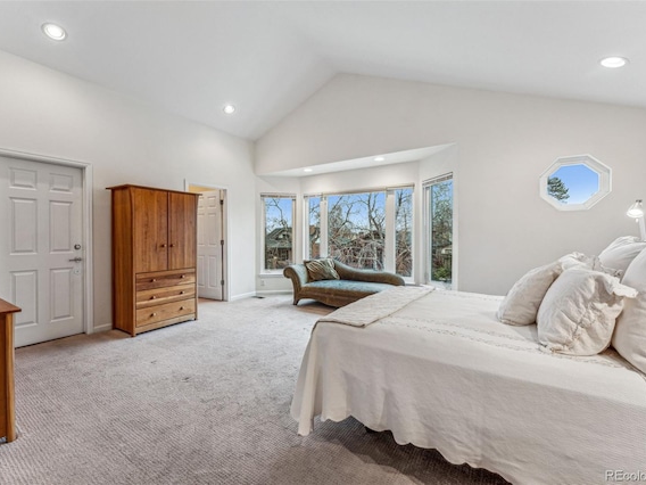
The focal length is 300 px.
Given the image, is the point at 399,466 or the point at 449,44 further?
the point at 449,44

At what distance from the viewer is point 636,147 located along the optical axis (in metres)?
2.92

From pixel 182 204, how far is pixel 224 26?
215cm

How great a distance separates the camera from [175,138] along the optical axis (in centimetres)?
443

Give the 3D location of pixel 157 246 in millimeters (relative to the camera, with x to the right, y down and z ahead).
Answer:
(-2075, 48, 3700)

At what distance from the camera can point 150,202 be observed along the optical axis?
3.62 m

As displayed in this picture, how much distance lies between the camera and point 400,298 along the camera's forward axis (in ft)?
7.52

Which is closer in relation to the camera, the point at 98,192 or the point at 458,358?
the point at 458,358

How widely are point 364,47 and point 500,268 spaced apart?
295cm

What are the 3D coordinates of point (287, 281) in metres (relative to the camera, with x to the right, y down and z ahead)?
(-0.72, 0.78, 5.96)

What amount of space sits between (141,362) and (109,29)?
329 centimetres

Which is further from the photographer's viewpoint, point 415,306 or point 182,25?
point 182,25

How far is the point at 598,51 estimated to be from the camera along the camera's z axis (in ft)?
7.08

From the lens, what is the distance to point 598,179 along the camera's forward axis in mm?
3121

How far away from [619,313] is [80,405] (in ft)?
10.2

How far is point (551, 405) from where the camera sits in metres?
1.15

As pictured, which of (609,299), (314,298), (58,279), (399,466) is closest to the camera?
(609,299)

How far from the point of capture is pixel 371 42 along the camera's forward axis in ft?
10.4

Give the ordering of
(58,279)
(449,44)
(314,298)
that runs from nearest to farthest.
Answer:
(449,44) < (58,279) < (314,298)

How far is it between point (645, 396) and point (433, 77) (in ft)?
11.9

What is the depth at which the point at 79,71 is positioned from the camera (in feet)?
10.9

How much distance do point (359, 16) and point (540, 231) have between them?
9.38 feet

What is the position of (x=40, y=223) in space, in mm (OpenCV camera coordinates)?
(-3097, -207, 3202)
